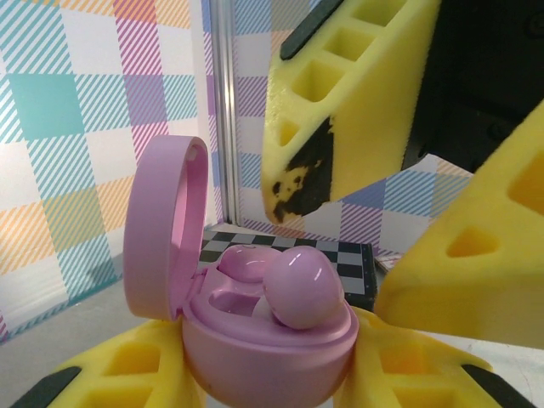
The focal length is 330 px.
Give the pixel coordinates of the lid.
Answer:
(162, 230)

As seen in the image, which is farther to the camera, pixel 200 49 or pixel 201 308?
pixel 200 49

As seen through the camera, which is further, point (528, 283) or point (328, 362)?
point (328, 362)

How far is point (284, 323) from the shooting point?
7.5cm

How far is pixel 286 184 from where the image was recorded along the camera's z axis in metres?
0.07

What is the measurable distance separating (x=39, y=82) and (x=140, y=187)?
51.9 cm

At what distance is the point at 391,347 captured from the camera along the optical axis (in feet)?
0.25

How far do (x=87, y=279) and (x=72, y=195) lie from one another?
15.0 cm

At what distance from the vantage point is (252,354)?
7.1 centimetres

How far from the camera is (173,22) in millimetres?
646

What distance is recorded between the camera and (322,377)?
2.91 inches

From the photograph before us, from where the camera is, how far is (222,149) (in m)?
0.82

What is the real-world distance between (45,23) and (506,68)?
0.57 meters

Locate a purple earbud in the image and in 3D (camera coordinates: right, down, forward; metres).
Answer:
[299, 288], at (0.007, 0.018, 0.072)

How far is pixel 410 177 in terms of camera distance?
64.1 cm

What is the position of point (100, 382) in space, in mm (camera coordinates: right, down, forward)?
(-33, 35, 65)

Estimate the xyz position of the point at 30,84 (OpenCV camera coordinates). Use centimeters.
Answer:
(-32.7, -16.6, 45.6)

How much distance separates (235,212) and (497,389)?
819 mm

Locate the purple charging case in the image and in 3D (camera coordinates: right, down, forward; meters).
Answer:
(256, 352), at (-0.002, 0.031, 0.071)

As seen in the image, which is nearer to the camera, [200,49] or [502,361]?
[502,361]
